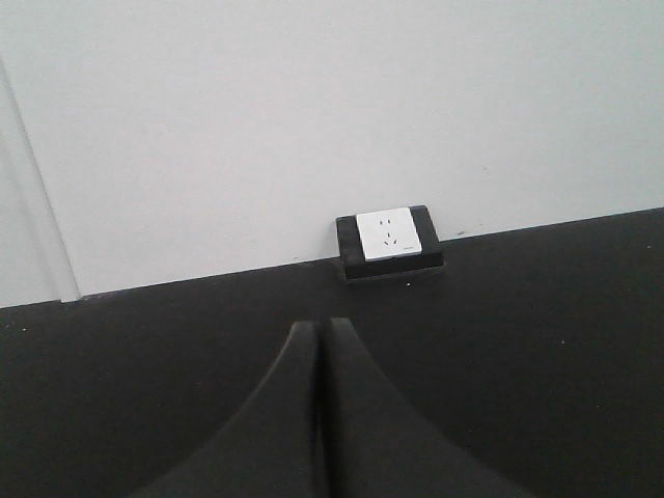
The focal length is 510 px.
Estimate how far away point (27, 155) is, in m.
0.722
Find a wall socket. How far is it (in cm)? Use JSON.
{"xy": [388, 232], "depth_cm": 76.9}
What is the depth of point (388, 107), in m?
0.750
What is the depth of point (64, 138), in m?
0.722
